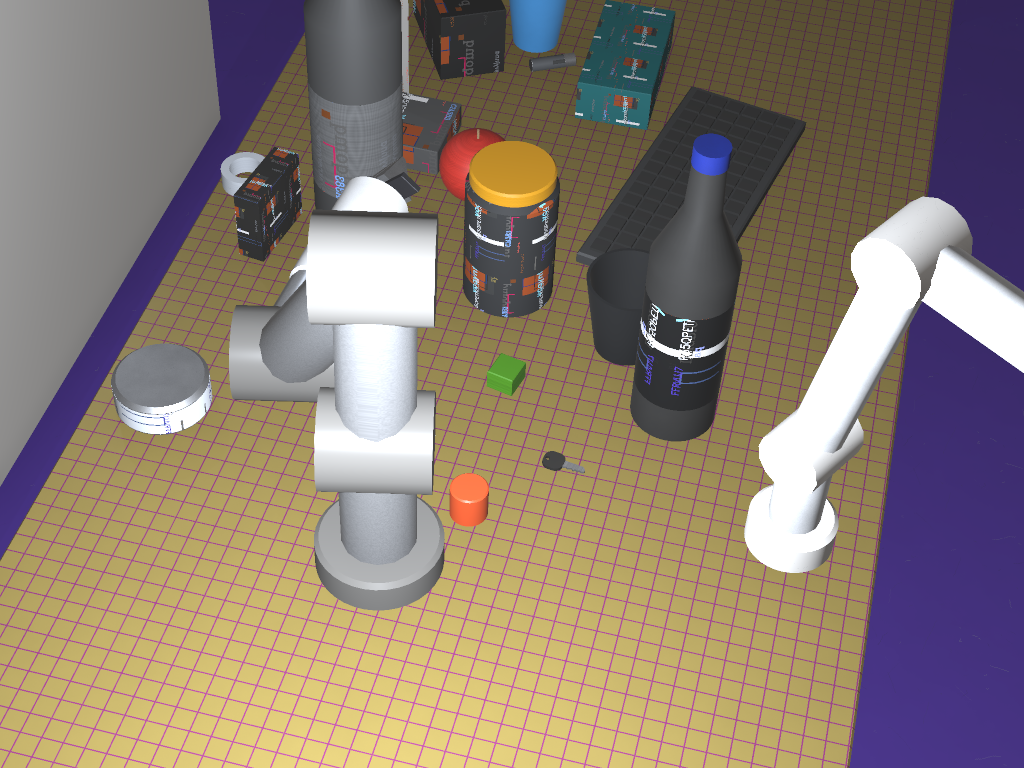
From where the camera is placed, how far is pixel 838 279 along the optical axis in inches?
66.69

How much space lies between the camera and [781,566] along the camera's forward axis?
1438 mm

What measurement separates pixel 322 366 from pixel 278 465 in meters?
0.151

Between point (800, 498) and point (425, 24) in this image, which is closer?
point (800, 498)

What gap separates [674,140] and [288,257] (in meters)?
0.421

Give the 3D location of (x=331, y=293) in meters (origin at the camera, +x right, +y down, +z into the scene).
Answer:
(-0.123, -0.062, 1.196)

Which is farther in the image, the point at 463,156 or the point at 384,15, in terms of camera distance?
the point at 463,156

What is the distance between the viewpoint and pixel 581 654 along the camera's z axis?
1383 mm

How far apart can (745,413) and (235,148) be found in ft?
4.625

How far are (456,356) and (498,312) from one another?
0.203ft

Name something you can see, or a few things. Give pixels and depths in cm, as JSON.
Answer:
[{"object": "jar", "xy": [510, 228], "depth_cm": 155.2}]

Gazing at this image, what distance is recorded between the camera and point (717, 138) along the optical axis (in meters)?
1.355

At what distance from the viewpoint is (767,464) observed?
4.540ft

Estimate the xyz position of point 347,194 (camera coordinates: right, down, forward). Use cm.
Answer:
(-14.6, -16.8, 154.8)

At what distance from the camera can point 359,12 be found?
5.054 ft

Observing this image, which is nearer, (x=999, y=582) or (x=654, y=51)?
(x=654, y=51)

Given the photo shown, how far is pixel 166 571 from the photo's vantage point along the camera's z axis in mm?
1424

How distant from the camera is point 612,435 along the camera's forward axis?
154.4 centimetres
